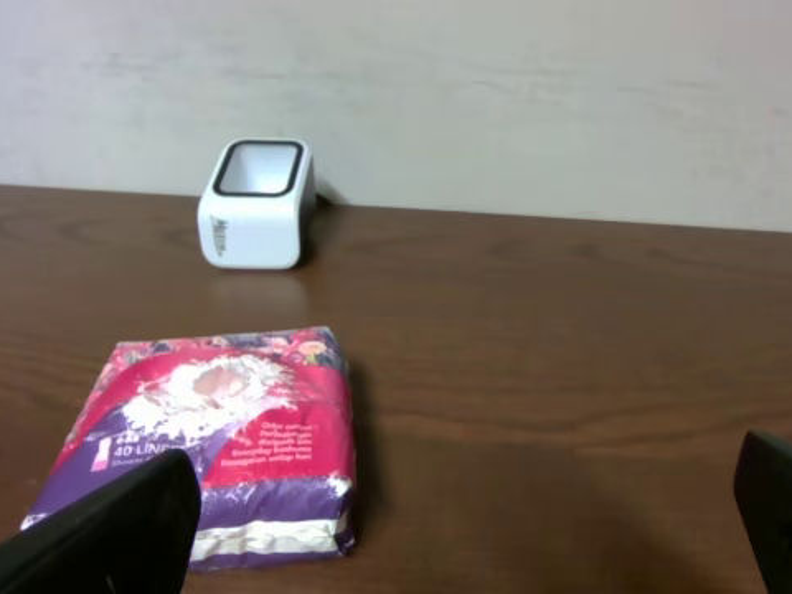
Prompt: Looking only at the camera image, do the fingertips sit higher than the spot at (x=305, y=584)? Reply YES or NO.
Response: YES.

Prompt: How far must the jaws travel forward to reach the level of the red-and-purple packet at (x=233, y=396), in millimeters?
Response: 138

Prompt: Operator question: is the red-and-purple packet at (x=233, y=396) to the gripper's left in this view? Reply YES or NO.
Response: YES.

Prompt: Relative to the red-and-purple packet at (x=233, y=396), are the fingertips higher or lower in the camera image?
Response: Lower.

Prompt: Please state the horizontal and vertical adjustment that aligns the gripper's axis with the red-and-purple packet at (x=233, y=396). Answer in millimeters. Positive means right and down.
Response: [-106, 78]

